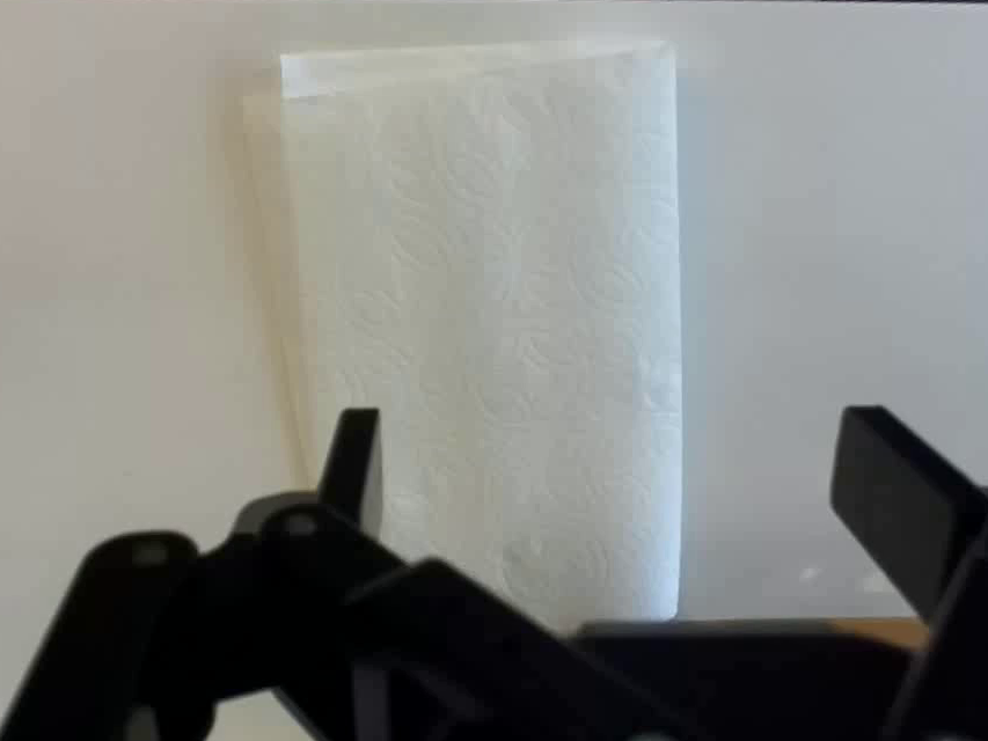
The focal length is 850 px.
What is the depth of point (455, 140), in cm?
35.2
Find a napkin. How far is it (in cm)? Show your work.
Position in the image: (465, 167)
Opposite edges: (282, 344), (679, 332)
Size in the image = sqrt((679 - 282)**2 + (344 - 332)**2) = 397 px
Physical size ~ 17.9 cm
Depth = focal length * physical size / size in the image = 850 * 17.9 / 397 = 38.3 cm
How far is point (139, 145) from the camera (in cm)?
35.2
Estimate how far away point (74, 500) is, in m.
0.402
